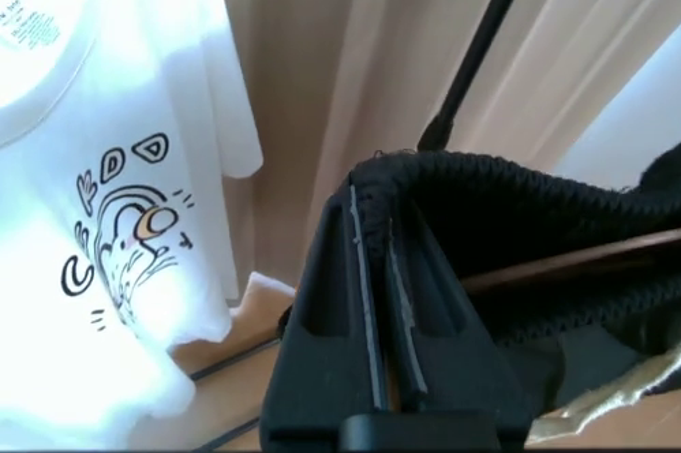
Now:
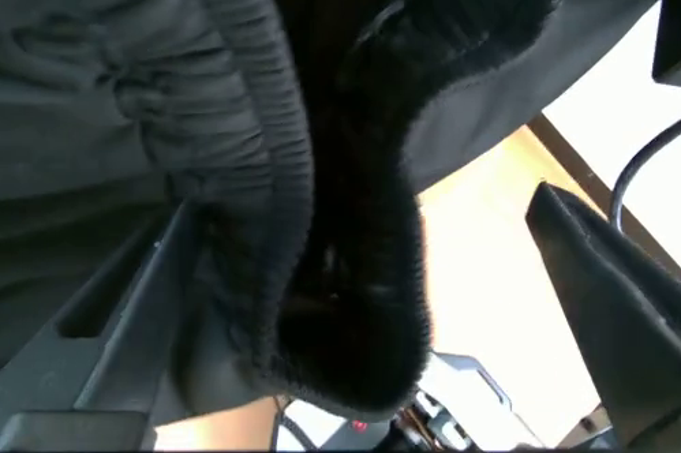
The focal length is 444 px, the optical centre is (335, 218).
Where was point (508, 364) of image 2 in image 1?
out of view
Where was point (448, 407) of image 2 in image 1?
out of view
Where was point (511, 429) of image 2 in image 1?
out of view
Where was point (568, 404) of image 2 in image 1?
out of view
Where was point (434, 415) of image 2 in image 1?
out of view
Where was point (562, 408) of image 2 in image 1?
out of view
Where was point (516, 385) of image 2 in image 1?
out of view
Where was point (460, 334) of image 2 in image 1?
out of view
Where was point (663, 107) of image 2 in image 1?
out of view
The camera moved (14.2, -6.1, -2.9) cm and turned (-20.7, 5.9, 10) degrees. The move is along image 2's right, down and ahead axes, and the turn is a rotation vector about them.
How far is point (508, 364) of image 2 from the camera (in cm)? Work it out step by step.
Same point in image 1: out of view, so can't triangulate
Depth by eye ≈ 130.2 cm
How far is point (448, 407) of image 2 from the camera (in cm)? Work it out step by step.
Same point in image 1: out of view, so can't triangulate
Depth by eye ≈ 96.1 cm
